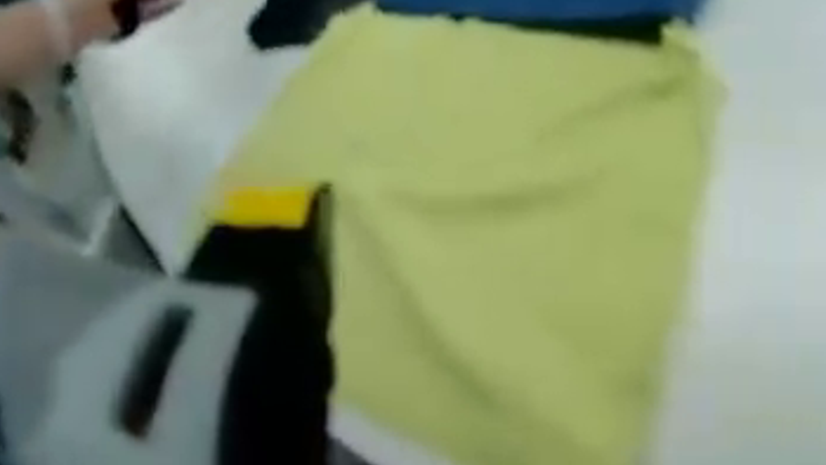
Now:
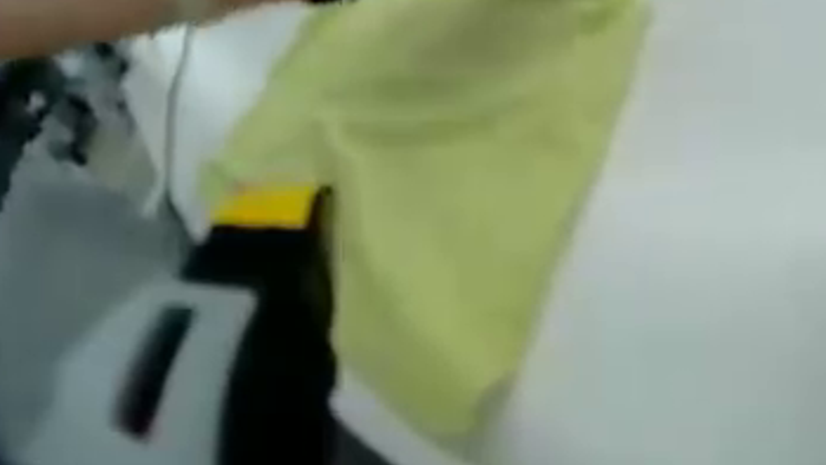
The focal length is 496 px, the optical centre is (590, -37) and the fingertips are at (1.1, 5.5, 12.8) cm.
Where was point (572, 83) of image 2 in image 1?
[649, 153]
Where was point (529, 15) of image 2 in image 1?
[583, 78]
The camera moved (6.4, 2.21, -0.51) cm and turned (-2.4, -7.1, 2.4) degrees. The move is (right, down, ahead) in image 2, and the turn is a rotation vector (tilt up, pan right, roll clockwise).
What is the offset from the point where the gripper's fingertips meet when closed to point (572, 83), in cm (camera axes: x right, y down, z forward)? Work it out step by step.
Same point in image 1: (649, 153)
Lens distortion: small
Corrected for the turn = (649, 153) rotated by (2.4, 7.1, -2.4) degrees = (719, 130)
Shift in x = 719 - 572 = 147 px
Pixels from centre = 719 - 590 = 129 px
Depth = (focal length * move right - pixels from centre * move ahead) / shift = (496 * 6.4 - 129 * (-0.51)) / 147 = (3174.4 - (-65.79)) / 147 = 3240.19 / 147 = 22.0 cm
Right of the camera = (x - centre x) * depth / focal length = (572 - 590) * 22.0 / 496 = -0.8 cm
Down from the camera = (y - centre y) * depth / focal length = (83 - (-37)) * 22.0 / 496 = 5.3 cm
From the fingertips = (right, down, depth) - fingertips = (-0.8, 5.3, 22.0) - (1.1, 5.5, 12.8) = (-1.9, -0.2, 9.2) cm
Between the fingers? no
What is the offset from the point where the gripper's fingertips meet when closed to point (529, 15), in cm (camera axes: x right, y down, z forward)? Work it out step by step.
Same point in image 1: (583, 78)
Lens distortion: small
Corrected for the turn = (583, 78) rotated by (2.4, 7.1, -2.4) degrees = (649, 56)
Shift in x = 649 - 529 = 120 px
Pixels from centre = 649 - 590 = 59 px
Depth = (focal length * move right - pixels from centre * move ahead) / shift = (496 * 6.4 - 59 * (-0.51)) / 120 = (3174.4 - (-30.09)) / 120 = 3204.49 / 120 = 26.7 cm
Right of the camera = (x - centre x) * depth / focal length = (529 - 590) * 26.7 / 496 = -3.3 cm
Down from the camera = (y - centre y) * depth / focal length = (15 - (-37)) * 26.7 / 496 = 2.8 cm
From the fingertips = (right, down, depth) - fingertips = (-3.3, 2.8, 26.7) - (1.1, 5.5, 12.8) = (-4.4, -2.7, 13.9) cm
Between the fingers? no
